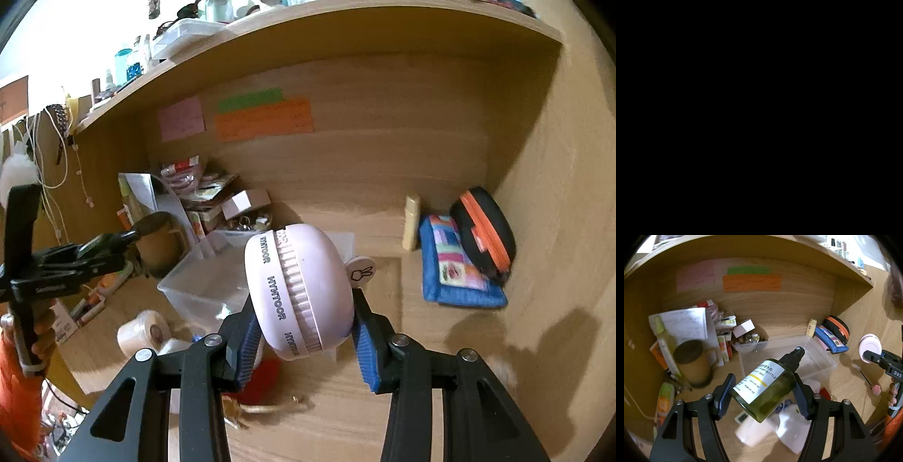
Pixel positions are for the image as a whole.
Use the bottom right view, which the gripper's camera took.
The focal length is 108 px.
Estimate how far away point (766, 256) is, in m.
0.24
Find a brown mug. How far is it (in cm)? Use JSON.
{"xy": [693, 364], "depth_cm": 20.4}
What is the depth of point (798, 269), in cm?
28.8
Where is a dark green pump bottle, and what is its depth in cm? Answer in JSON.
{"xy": [765, 388], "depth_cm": 8.6}
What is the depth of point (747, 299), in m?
0.33
